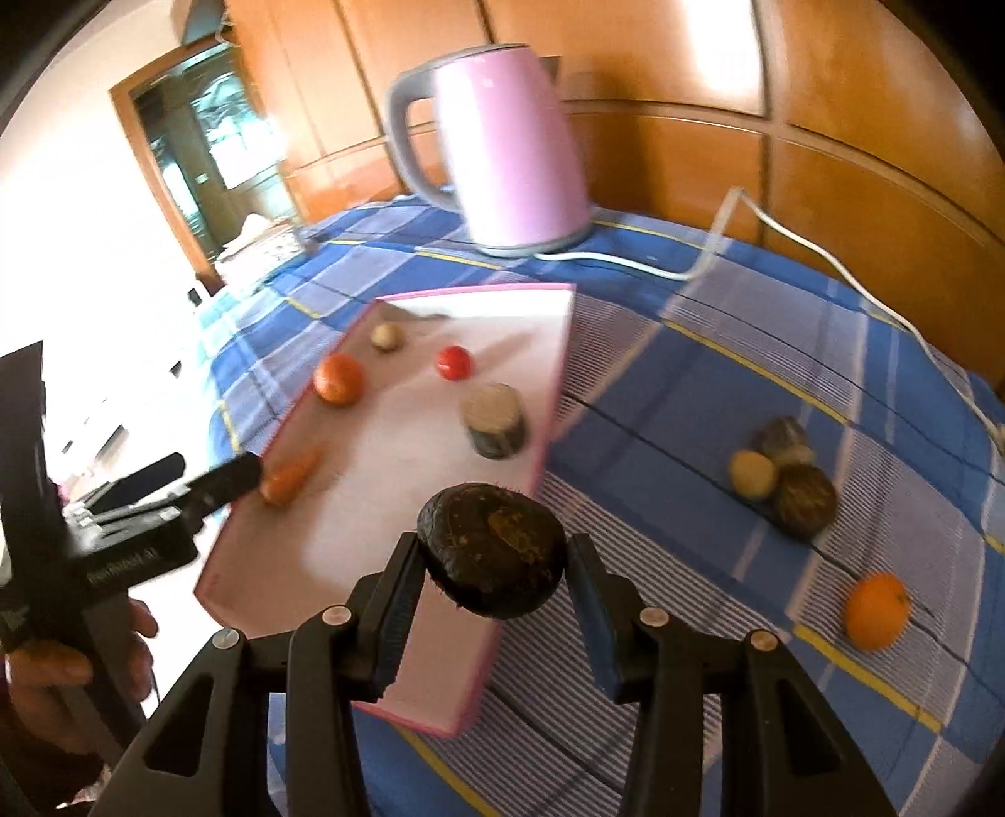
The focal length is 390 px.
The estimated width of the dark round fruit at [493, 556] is 4.6 cm.
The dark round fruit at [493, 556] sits 10.1 cm from the camera.
